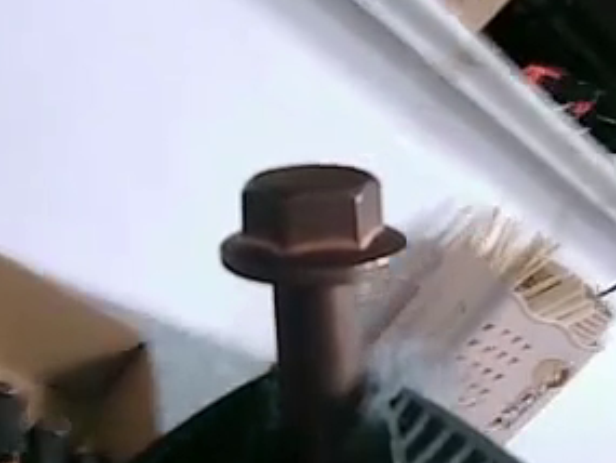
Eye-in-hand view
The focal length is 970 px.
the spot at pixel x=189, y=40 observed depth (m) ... 0.525
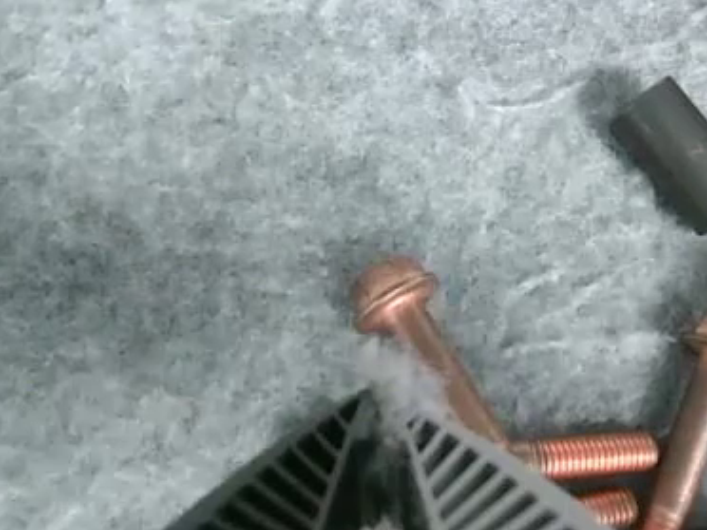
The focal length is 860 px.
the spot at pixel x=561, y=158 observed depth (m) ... 0.194
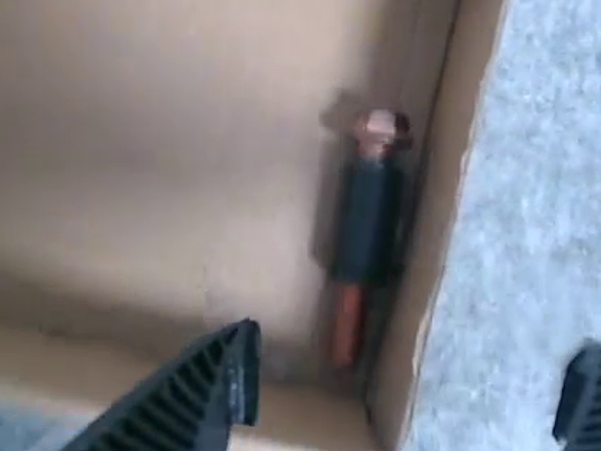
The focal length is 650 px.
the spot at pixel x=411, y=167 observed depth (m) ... 0.204
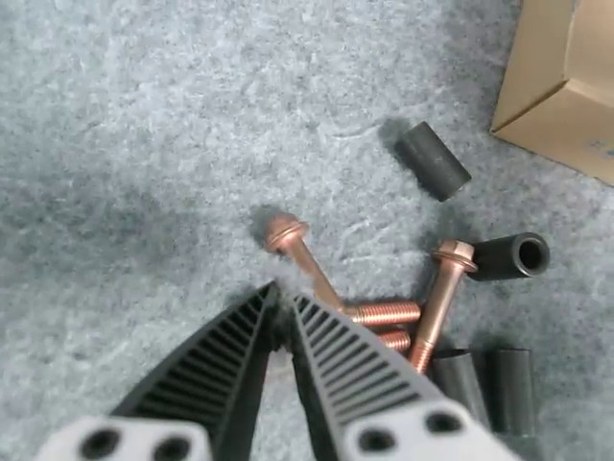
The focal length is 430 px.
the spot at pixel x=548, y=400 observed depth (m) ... 0.187
